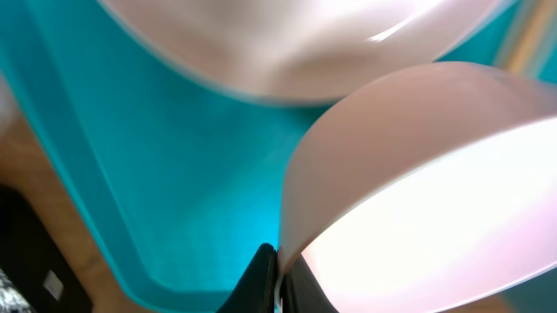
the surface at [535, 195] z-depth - 110 mm
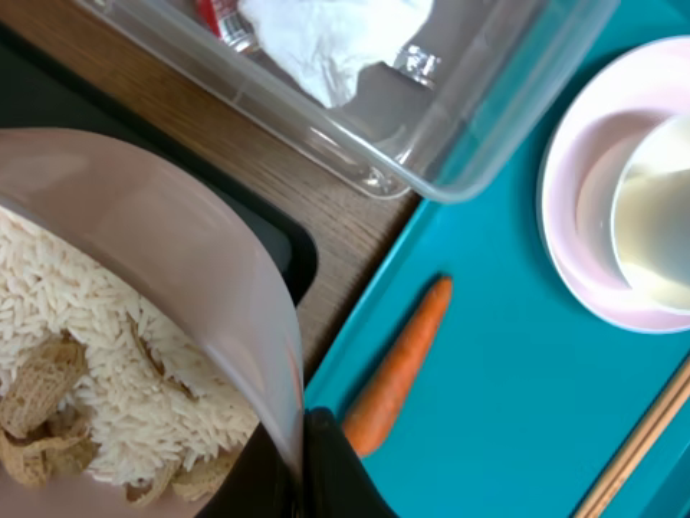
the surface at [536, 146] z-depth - 314 mm
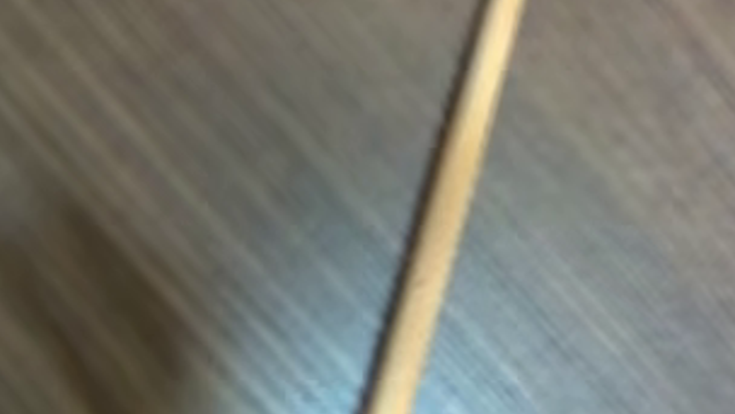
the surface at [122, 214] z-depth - 149 mm
